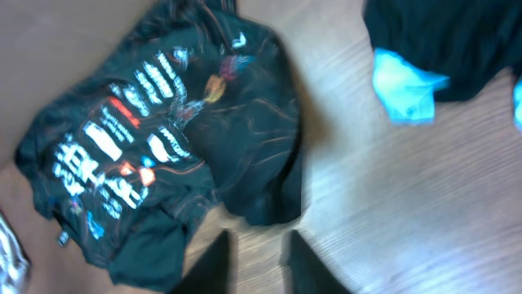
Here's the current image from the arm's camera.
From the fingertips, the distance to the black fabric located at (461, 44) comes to 0.296 meters.
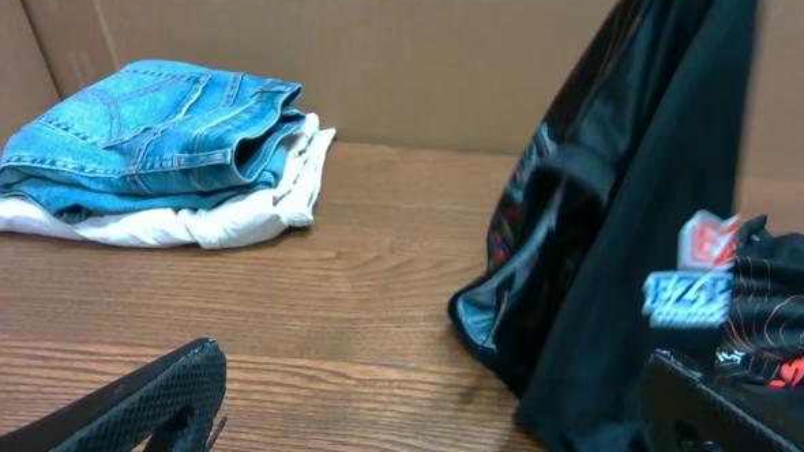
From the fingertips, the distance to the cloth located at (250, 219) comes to 0.323 meters.
